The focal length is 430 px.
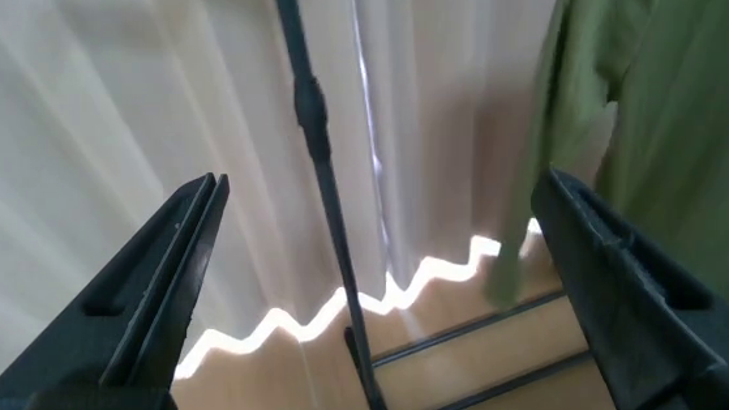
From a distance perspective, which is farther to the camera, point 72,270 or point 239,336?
point 239,336

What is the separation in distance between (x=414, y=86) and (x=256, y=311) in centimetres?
59.7

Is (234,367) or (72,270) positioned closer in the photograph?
(72,270)

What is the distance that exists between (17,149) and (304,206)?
439 mm

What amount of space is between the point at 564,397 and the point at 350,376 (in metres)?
0.474

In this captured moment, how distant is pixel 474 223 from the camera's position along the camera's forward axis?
1010 mm

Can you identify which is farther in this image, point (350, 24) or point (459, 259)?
point (459, 259)

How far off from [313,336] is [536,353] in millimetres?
538

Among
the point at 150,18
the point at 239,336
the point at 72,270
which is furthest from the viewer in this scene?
the point at 239,336

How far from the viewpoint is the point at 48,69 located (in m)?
0.489

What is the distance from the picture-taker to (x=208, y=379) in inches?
40.34

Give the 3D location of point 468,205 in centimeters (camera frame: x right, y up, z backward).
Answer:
(23.0, 0.0, -95.3)

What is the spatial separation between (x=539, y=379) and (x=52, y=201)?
3.305ft

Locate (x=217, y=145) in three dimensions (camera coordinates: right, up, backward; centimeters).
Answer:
(-22.5, 9.1, -63.6)

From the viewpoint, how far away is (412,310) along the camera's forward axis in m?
1.109

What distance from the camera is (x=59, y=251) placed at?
66.8 cm

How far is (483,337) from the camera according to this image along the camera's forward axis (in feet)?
3.412

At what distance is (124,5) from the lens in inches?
18.74

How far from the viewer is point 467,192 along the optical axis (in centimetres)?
92.1

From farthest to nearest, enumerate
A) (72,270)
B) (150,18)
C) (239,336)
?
(239,336) → (72,270) → (150,18)

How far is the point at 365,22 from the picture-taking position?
590 millimetres

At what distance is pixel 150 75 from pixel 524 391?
95.2 cm

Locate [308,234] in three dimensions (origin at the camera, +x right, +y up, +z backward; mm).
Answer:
(-113, -57, -843)
